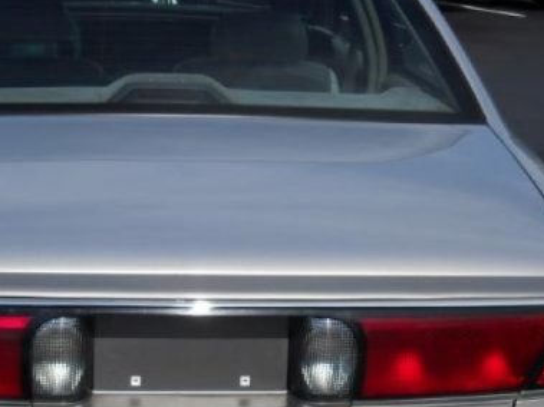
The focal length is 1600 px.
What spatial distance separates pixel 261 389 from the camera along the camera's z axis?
294 centimetres

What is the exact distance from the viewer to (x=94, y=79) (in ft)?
13.2

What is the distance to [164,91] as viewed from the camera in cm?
397

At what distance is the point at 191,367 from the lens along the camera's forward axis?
2903mm

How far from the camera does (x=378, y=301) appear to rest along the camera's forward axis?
2926 mm

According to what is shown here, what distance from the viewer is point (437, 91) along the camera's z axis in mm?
4197

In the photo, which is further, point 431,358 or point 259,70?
point 259,70

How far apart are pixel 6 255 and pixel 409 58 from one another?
187 cm

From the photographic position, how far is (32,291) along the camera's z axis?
2.83 metres

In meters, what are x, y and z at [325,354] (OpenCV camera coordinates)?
(0.10, 0.28, 2.93)

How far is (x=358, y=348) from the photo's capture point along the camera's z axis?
116 inches

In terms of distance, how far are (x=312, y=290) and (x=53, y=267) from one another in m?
0.47

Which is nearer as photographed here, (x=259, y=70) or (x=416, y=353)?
(x=416, y=353)

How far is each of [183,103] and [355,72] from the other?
2.48ft

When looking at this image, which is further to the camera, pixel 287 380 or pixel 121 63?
pixel 121 63

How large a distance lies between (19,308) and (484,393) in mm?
897

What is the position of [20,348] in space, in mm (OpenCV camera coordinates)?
(-456, 264, 2873)

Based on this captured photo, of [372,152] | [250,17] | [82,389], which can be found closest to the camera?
[82,389]

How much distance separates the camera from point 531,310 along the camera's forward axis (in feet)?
9.96

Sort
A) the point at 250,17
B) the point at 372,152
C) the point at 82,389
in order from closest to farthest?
the point at 82,389, the point at 372,152, the point at 250,17

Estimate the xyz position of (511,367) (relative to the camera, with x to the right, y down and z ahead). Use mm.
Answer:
(456, 313, 3059)

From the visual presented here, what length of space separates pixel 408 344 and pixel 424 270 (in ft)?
0.47

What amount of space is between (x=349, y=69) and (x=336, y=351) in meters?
1.67
